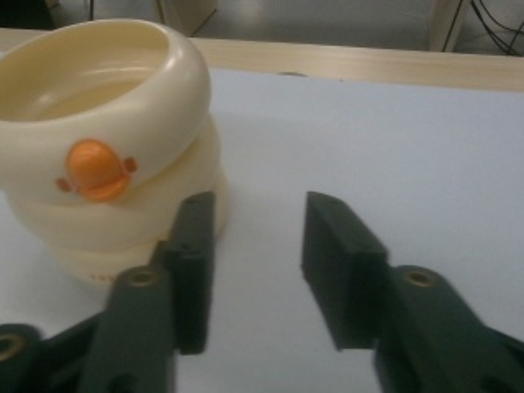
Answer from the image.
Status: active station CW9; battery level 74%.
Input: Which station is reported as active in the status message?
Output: Station CW9.
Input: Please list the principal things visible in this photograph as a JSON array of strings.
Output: ["cream-coloured container with an orange beak-like feature", "black gripper fingers", "white tabletop surface", "light wooden edge", "dark cables"]
Input: Check whether the width of the orange beak-like knob at pixel <94, 169> is under 0.3 in. Answer yes or no.
Output: no
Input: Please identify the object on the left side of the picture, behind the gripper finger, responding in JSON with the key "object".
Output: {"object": "cream-coloured round container"}
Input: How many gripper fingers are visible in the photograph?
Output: There are two gripper fingers visible.
